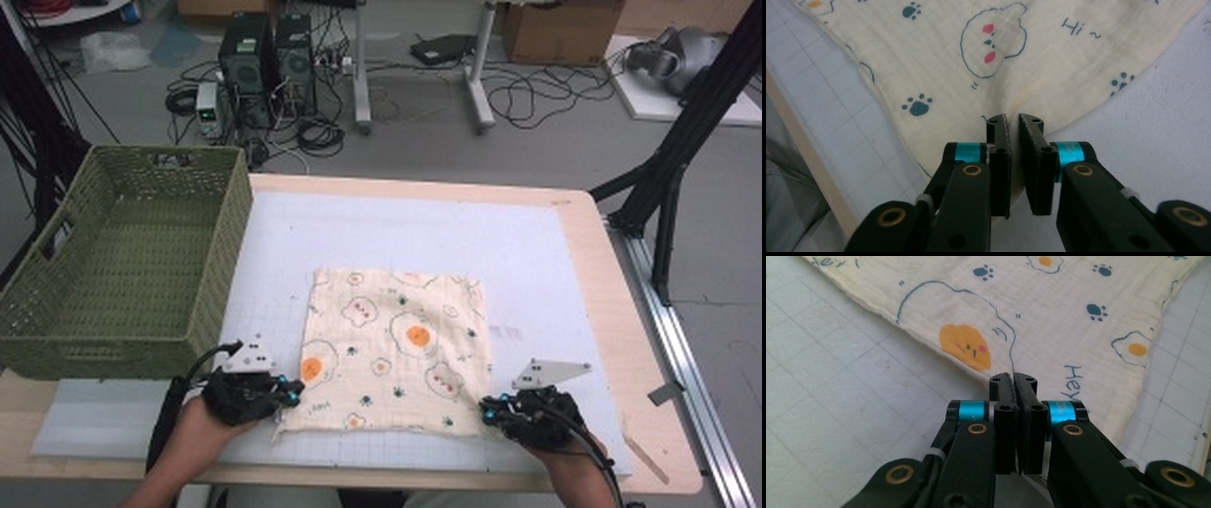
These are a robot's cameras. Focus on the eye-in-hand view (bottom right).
distance camera to the point at (1127, 294) (centimeters): 17.2
range to the cloth at (1060, 319) (centimeters): 15.0
distance camera to the point at (1032, 275) (centimeters): 16.7
